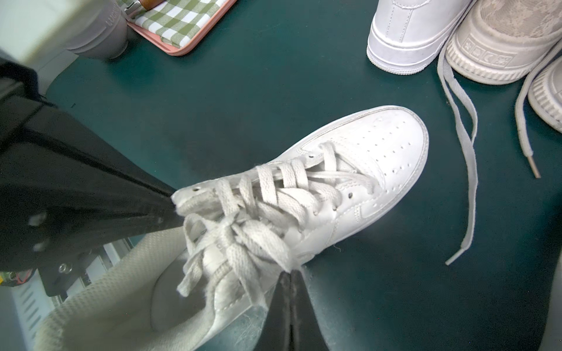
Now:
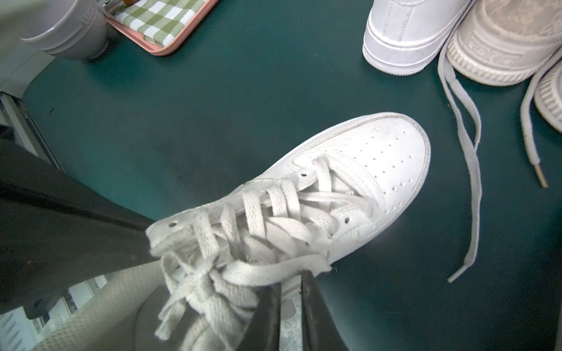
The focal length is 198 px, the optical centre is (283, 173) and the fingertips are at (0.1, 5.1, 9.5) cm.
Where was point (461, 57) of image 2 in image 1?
[459, 57]
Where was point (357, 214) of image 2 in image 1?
[360, 190]
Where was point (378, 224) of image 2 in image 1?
[379, 202]
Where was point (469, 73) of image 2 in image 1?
[466, 72]
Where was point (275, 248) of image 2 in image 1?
[286, 213]
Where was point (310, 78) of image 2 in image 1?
[317, 77]
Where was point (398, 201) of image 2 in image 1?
[398, 183]
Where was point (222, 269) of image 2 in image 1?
[241, 224]
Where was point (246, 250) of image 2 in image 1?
[260, 214]
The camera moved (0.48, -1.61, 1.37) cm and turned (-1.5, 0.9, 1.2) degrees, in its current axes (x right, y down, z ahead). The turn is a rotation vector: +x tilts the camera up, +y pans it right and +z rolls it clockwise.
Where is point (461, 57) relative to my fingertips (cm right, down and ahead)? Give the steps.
Same point in image 1: (459, 57)
Lens distortion: small
Without the rotation = (459, 57) rotated by (1.5, -0.9, -1.2) degrees = (454, 48)
Disparity in y = 48 - 57 = -9 px, too small to triangulate
Depth ≈ 18.8 cm
Right of the camera ≈ 17.1 cm
Down from the camera ≈ -10.4 cm
From the fingertips = (right, down, depth) - fingertips = (17.1, -10.4, 18.8) - (0.1, 5.1, 9.5) = (17.0, -15.5, 9.3) cm
Between the fingers? no
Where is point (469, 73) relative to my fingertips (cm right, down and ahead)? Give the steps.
Same point in image 1: (466, 72)
Lens distortion: small, but non-square pixels can throw off triangulation
Depth ≈ 19.0 cm
Right of the camera ≈ 18.0 cm
Down from the camera ≈ -9.0 cm
From the fingertips = (right, down, depth) - fingertips = (18.0, -9.0, 19.0) - (0.1, 5.1, 9.5) = (17.9, -14.1, 9.5) cm
Between the fingers? no
